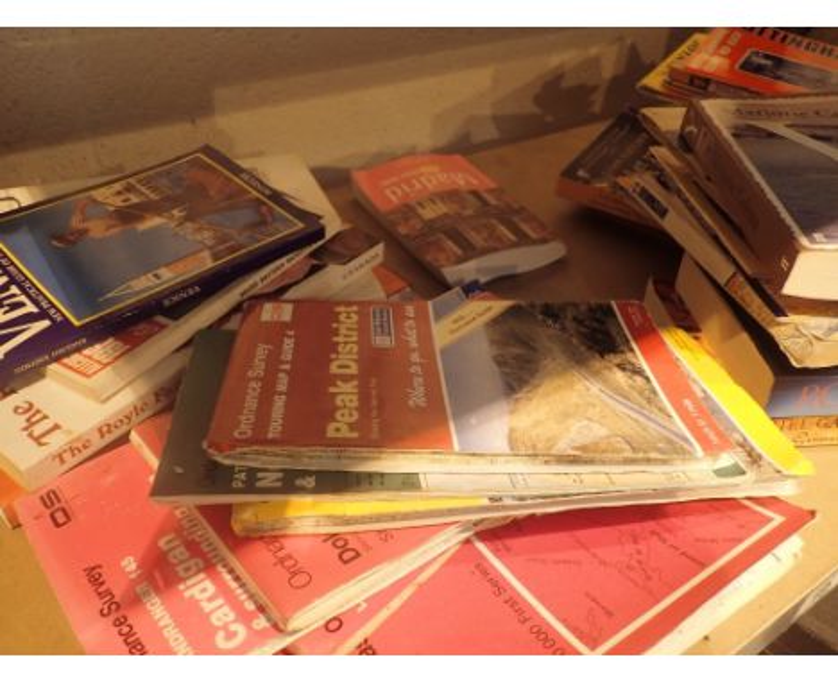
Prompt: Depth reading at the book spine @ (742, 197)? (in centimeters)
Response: It's about 63.7 centimetres away.

